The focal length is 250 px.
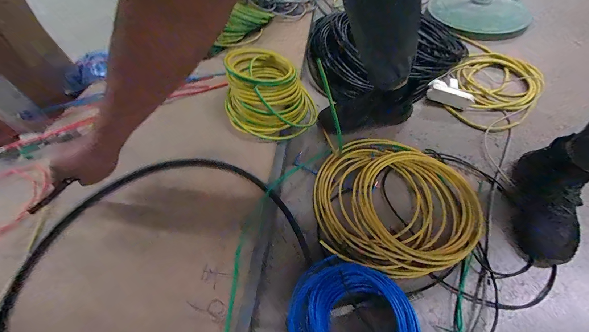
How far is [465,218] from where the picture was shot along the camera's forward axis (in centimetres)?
54.9

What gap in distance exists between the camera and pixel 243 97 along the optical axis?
58.9 centimetres

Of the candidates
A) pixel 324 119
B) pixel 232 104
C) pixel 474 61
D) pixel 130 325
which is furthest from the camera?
pixel 474 61

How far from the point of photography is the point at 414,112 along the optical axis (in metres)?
0.781

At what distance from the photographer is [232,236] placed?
488 millimetres

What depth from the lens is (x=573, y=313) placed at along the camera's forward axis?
49.1cm

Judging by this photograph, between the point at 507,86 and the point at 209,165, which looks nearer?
the point at 209,165

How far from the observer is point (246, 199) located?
20.86 inches

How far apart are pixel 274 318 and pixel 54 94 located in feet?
2.882

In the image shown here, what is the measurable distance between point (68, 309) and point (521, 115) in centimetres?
115.6

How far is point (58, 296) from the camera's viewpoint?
41.4 centimetres

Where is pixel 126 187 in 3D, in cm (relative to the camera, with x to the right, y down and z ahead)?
(-34.9, 4.4, 52.4)

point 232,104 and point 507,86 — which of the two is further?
point 507,86

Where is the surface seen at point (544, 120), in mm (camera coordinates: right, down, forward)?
(937, -172, 947)

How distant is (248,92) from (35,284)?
1.683 ft

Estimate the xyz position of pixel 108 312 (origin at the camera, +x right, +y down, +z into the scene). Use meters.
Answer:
(-0.300, 0.236, 0.408)

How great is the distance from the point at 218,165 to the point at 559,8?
4.691 ft

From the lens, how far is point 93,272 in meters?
0.440

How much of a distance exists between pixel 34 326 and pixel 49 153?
1.251 ft

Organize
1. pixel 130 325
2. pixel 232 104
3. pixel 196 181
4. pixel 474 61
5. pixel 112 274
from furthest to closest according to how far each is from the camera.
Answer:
pixel 474 61 > pixel 232 104 > pixel 196 181 > pixel 112 274 > pixel 130 325

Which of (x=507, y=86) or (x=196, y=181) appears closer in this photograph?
(x=196, y=181)

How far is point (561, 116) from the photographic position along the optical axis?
920mm

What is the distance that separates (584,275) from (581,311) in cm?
6.9
